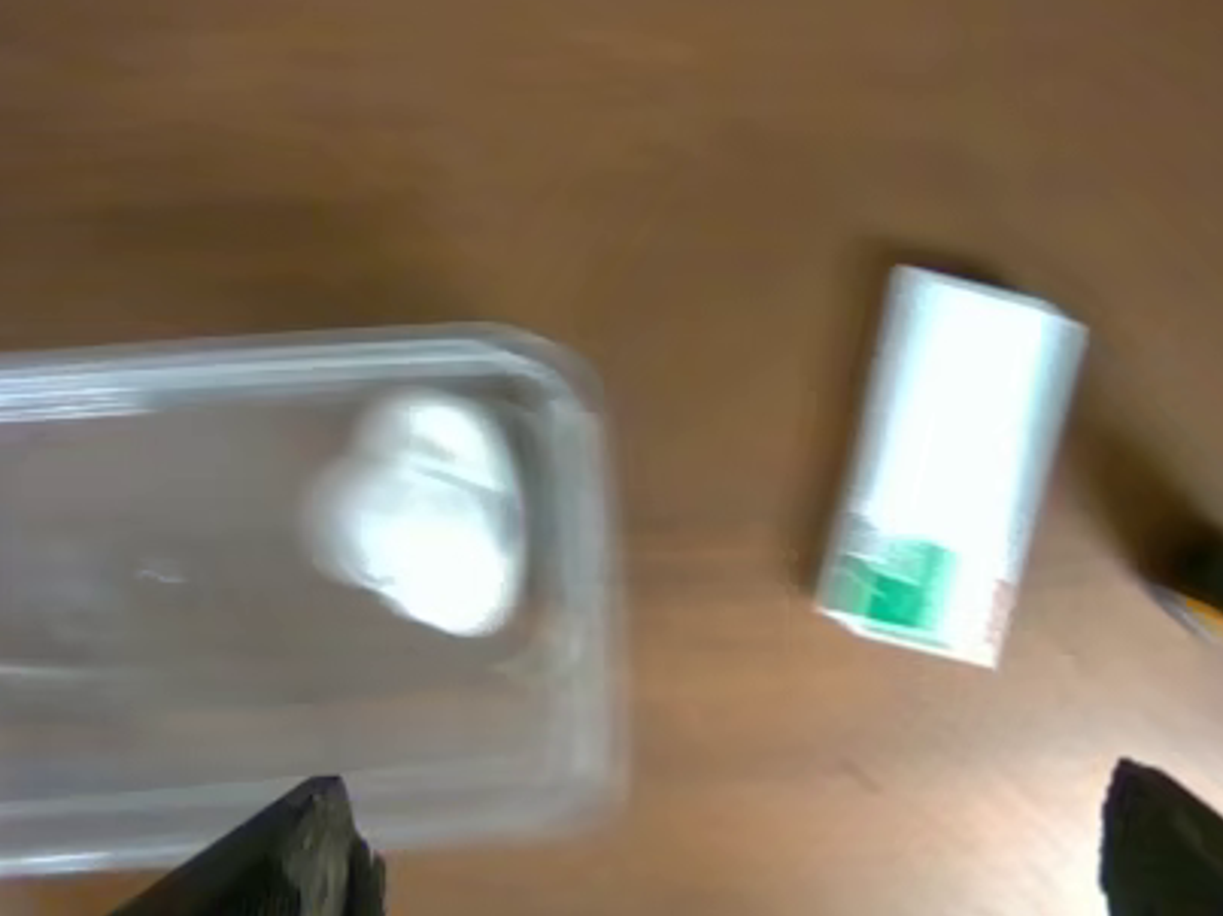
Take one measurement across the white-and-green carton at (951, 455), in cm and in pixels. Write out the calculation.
Real size ≈ 12.3 cm
Endpoints: (904, 645), (993, 289)
Size in pixels = √((993 - 904)² + (645 - 289)²) = 367 px
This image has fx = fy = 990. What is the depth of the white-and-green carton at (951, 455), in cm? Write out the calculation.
Depth = focal length × real size / size in pixels = 990 × 12.3 / 367 = 33.2 cm
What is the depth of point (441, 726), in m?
0.359
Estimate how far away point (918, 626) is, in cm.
33.4
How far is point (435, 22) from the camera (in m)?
0.343
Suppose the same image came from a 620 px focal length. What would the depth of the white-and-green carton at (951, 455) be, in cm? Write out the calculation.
Depth = focal length × real size / size in pixels = 620 × 12.3 / 367 = 20.8 cm
